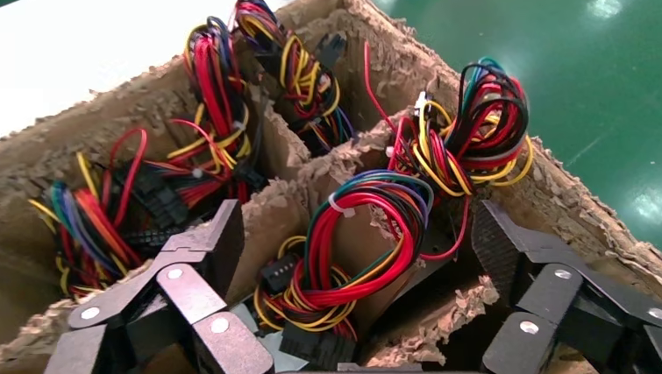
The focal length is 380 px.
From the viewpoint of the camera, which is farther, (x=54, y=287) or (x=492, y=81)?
(x=54, y=287)

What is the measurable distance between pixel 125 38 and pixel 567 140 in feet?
3.899

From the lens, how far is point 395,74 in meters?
0.242

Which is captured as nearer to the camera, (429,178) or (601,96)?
(429,178)

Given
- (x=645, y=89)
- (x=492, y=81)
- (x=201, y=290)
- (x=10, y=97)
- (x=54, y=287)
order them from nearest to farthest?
(x=201, y=290) < (x=492, y=81) < (x=54, y=287) < (x=10, y=97) < (x=645, y=89)

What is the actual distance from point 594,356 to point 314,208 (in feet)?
0.526

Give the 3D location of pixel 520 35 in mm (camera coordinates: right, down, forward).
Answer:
(680, -544, 1365)

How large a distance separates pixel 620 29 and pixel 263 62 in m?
1.593

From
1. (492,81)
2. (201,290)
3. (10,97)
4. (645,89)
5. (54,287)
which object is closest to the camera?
(201,290)

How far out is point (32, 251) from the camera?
0.826 ft

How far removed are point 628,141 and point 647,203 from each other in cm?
20.6

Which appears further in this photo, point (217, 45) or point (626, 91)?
point (626, 91)

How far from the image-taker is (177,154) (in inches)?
9.09

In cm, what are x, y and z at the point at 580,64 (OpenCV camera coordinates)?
(84.4, -41.5, 128.0)

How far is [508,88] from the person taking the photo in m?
0.161

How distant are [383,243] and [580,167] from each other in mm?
1154

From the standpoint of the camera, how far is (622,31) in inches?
52.06

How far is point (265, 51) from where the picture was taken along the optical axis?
9.00 inches

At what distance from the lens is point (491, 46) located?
4.443 ft

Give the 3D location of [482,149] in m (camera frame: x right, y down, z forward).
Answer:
(0.072, -0.018, 0.182)

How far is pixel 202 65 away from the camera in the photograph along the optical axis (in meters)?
0.203

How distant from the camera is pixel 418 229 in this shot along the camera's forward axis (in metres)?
0.176

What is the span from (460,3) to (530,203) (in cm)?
150.4
